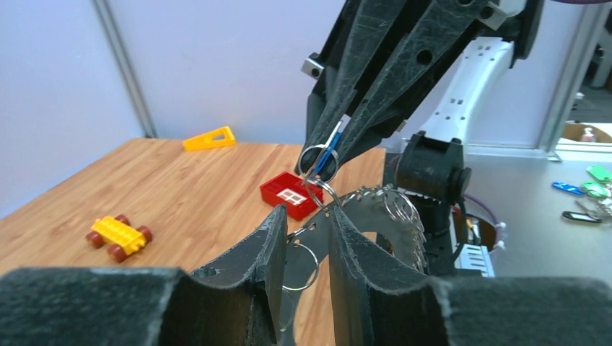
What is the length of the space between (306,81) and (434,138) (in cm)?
40.9

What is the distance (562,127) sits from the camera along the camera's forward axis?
2.033 ft

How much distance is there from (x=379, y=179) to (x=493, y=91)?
0.295 metres

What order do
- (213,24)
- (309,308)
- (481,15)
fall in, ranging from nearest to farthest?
(481,15), (309,308), (213,24)

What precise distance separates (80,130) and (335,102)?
81.5 centimetres

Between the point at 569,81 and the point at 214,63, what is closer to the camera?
the point at 569,81

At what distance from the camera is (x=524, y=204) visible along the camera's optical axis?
515 millimetres

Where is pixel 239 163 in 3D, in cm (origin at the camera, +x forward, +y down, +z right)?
(70.6, -2.6, -16.2)

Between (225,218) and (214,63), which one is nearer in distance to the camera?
(225,218)

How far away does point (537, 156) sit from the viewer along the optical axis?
2.085 ft

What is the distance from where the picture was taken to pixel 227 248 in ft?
1.578

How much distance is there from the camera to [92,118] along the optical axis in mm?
763

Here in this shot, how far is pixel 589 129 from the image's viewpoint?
6.639 ft

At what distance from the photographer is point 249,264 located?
0.261ft

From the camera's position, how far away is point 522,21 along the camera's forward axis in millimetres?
430

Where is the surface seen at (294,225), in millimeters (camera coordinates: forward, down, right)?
(512, 81, -28)

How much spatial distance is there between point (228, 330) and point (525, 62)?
2.385ft
